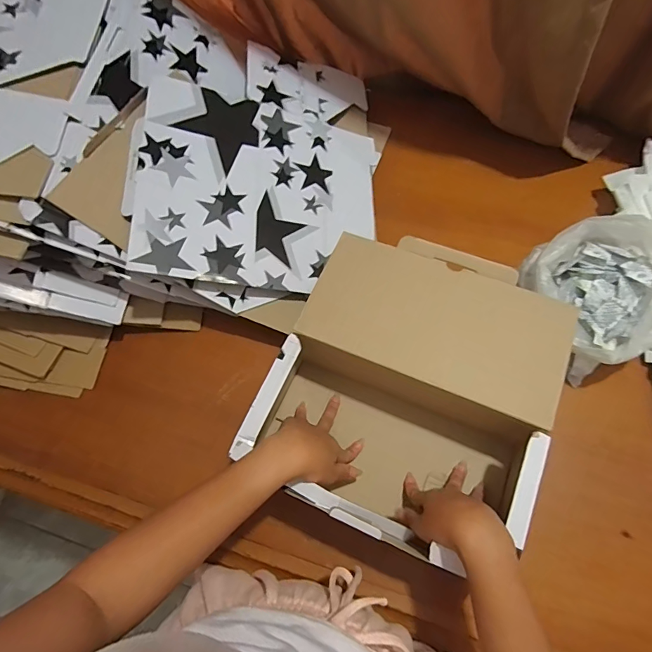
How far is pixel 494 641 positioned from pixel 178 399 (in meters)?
0.421

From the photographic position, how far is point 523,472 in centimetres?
38.9

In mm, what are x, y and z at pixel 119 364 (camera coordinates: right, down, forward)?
(-282, 52, 572)

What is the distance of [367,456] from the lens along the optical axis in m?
0.502

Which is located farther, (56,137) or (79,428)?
(79,428)

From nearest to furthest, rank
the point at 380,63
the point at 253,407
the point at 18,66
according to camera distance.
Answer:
the point at 253,407
the point at 18,66
the point at 380,63

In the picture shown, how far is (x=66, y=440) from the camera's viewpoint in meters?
0.530

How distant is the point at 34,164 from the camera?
454 millimetres

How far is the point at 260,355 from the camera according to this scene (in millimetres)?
557

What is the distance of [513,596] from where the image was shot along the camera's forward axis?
306mm

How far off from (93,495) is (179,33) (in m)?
0.633

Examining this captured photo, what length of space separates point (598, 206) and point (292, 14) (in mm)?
579

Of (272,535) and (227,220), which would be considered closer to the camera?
(272,535)

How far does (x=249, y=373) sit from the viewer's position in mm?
550

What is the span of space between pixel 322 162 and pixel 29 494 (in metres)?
0.582

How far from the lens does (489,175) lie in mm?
655

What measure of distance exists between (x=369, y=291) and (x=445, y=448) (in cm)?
21.4

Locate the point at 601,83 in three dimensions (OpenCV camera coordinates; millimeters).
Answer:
(418, -367, 633)

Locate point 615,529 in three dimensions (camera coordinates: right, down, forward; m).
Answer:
(0.320, 0.225, 0.462)

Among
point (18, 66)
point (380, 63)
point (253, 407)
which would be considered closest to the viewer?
point (253, 407)

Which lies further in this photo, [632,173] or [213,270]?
[632,173]

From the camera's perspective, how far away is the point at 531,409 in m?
0.417

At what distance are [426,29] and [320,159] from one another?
21.9 cm
